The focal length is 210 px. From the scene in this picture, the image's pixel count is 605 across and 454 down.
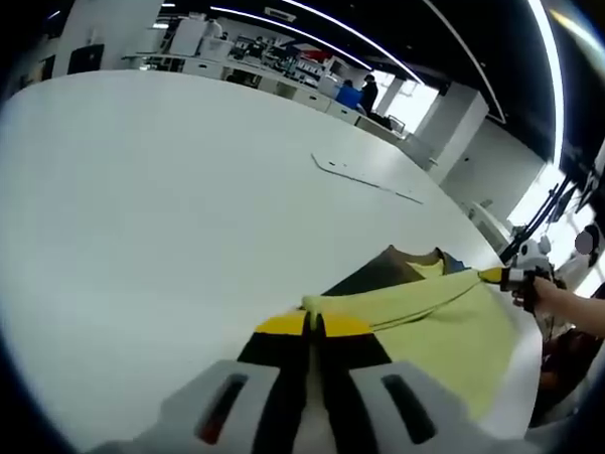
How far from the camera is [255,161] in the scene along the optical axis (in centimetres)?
26.5

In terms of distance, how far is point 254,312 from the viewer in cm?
12.1

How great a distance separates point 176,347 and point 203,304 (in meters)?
0.033

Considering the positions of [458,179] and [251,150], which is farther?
[458,179]

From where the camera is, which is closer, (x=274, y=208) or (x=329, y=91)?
(x=274, y=208)

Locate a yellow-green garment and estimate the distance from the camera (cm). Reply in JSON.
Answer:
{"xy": [438, 319], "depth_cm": 15.7}

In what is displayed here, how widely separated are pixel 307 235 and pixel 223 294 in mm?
100

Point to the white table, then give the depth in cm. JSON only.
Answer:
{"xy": [151, 198], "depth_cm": 14.8}

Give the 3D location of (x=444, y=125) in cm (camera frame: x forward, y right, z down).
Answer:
(310.1, 274.6, -197.9)

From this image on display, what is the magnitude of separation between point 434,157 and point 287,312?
4.344 meters

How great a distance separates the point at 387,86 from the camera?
4882 millimetres

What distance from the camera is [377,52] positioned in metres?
4.075

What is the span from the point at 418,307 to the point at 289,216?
0.148 m

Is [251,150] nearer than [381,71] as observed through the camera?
Yes

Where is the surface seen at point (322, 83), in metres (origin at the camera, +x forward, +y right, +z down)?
(2.310, 0.245, -1.881)

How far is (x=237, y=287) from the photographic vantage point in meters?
0.130

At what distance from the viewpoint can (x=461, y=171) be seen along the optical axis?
3.713 meters

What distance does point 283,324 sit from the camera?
0.319ft

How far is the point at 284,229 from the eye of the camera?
0.191m

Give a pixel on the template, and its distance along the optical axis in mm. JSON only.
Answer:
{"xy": [367, 178], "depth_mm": 393}
